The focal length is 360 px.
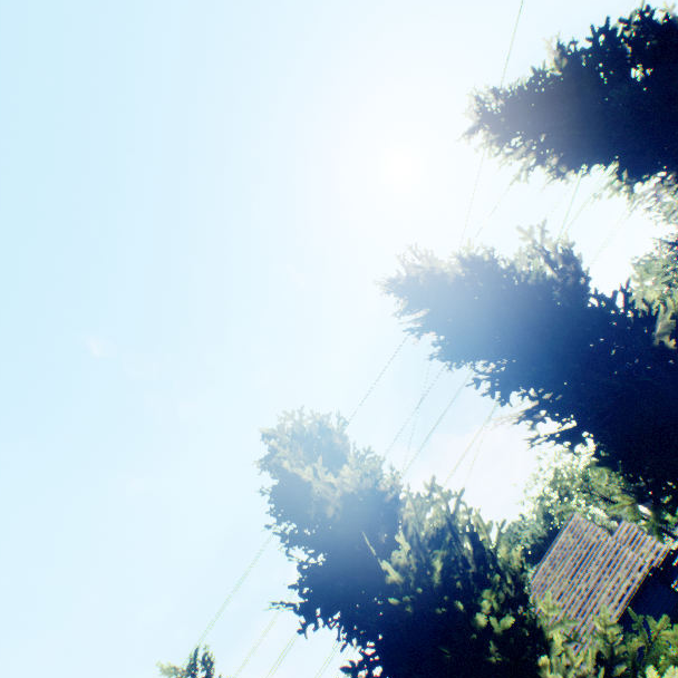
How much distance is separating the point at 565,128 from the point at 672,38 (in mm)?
2223

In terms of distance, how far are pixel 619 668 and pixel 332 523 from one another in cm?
480

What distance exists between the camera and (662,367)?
5777 millimetres

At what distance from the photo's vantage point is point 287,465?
823cm

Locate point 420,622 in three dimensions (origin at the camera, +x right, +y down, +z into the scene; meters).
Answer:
(1.27, 4.41, 5.58)

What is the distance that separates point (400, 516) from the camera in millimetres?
6992

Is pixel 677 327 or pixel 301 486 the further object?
pixel 301 486

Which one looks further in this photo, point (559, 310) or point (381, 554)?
point (381, 554)

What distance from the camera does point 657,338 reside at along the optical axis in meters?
5.83

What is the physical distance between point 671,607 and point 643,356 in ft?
69.4

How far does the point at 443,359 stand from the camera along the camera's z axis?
27.1 ft

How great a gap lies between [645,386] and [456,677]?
17.1ft

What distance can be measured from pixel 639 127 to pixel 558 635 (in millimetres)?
9138

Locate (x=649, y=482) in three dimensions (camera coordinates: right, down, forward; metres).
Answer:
(4.98, 2.30, 5.73)

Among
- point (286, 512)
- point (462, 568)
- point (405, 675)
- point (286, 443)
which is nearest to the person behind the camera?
point (405, 675)

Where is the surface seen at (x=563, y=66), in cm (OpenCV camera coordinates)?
(522, -634, 822)

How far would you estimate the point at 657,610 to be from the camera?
59.4 ft

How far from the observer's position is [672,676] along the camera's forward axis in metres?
3.92

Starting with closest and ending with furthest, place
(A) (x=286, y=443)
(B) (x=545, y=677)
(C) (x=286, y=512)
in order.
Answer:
(B) (x=545, y=677) → (C) (x=286, y=512) → (A) (x=286, y=443)

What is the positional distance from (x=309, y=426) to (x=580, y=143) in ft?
31.3

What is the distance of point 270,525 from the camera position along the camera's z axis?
26.8ft

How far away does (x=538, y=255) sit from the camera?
6911 millimetres

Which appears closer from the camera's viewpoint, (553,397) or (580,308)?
(580,308)
